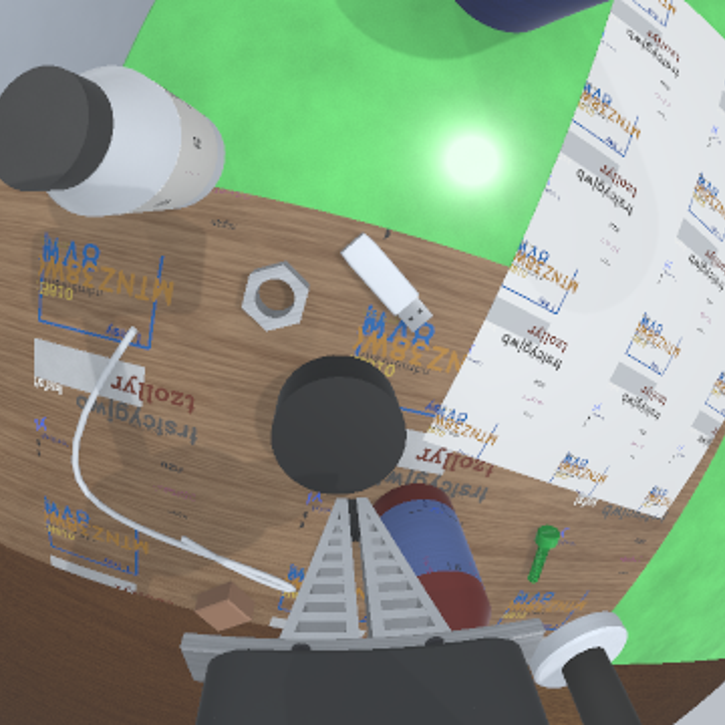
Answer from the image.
required lateral move for the bottle @ <103, 141>: left
forward reach from the fingertips to the plug @ <385, 280>: 4.5 centimeters
fingertip aim correction toward the nut @ <274, 315>: 3.2 centimeters to the left, then 6.5 centimeters up
